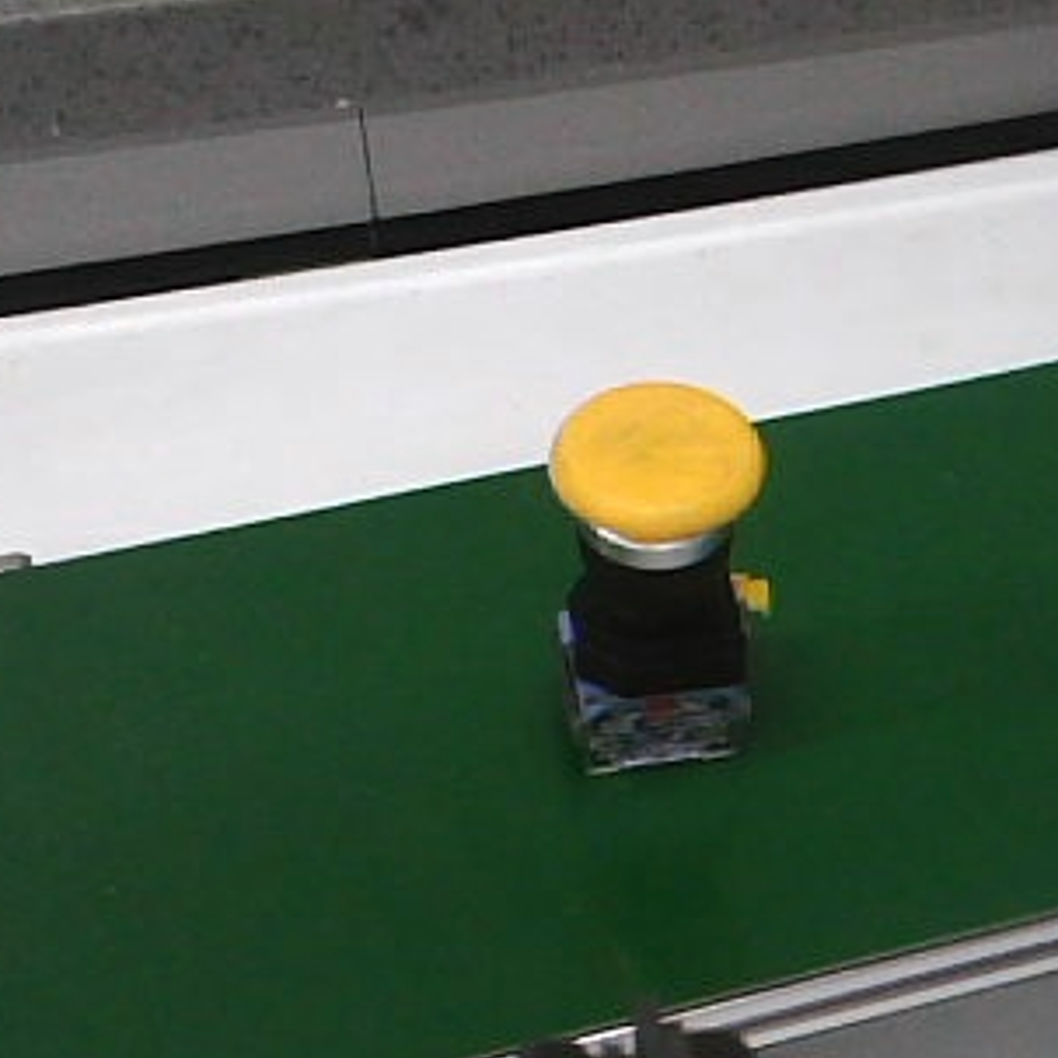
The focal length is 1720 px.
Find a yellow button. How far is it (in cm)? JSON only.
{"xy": [661, 466], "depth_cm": 30.0}
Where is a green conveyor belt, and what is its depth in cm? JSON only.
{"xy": [78, 860], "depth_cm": 34.0}
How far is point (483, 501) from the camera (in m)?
0.401
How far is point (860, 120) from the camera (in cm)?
58.4
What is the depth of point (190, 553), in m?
0.391
